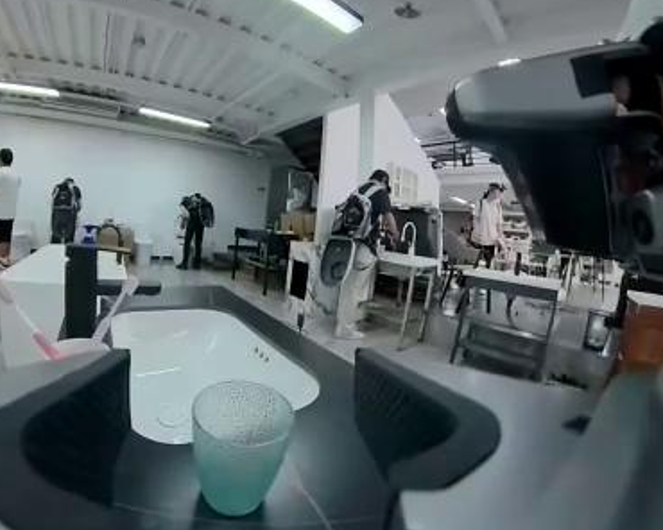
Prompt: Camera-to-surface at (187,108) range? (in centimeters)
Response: 341 cm

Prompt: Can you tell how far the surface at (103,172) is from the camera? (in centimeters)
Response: 302 cm

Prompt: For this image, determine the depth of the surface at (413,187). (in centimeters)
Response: 509 cm

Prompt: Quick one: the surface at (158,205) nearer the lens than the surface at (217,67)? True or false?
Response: false

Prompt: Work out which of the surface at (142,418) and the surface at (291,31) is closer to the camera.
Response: the surface at (142,418)

